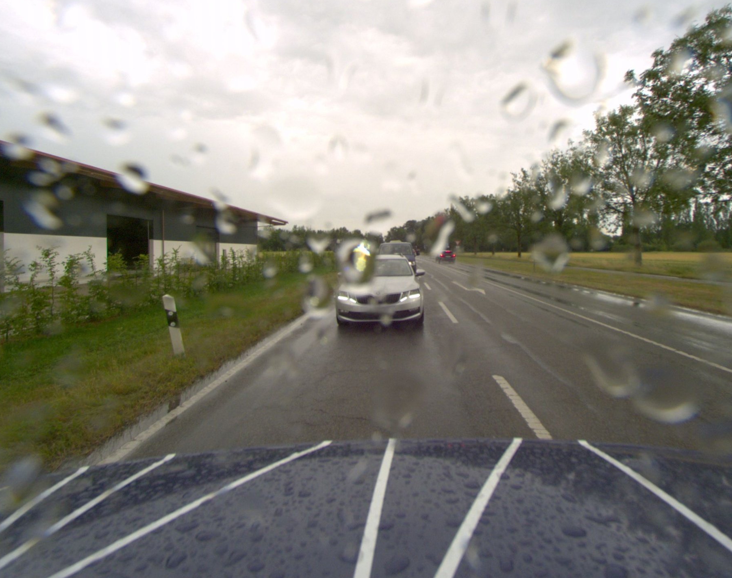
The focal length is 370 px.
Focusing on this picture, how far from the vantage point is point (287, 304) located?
1133 centimetres

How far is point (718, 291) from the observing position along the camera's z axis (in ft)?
41.9

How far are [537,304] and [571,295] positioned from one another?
8.65ft

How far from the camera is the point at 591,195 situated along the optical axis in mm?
30417

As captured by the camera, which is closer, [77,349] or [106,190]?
[77,349]

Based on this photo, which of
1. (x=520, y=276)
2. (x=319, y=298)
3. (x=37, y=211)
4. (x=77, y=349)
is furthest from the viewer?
(x=37, y=211)

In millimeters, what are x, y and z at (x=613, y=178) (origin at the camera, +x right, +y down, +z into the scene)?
(20128, -8890, 27736)

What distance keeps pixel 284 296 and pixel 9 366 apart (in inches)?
339

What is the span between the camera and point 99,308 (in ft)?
32.4

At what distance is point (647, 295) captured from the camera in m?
12.2

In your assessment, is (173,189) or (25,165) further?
(173,189)

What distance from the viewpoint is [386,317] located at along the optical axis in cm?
701

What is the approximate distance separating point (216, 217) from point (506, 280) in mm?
42822

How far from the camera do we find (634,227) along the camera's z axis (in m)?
25.7

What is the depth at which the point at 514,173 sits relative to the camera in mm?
38905

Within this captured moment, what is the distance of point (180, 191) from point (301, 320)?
94.4ft

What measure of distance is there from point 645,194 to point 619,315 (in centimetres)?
2072

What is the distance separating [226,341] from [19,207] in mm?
26990

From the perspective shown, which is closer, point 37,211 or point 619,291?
point 619,291

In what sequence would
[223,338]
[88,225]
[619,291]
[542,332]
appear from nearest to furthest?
[542,332]
[223,338]
[619,291]
[88,225]

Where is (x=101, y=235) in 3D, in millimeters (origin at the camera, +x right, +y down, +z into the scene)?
(-21206, -4458, 31382)

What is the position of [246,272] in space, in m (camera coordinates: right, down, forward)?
(-5.90, -0.90, 19.11)

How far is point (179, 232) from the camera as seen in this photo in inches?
1653
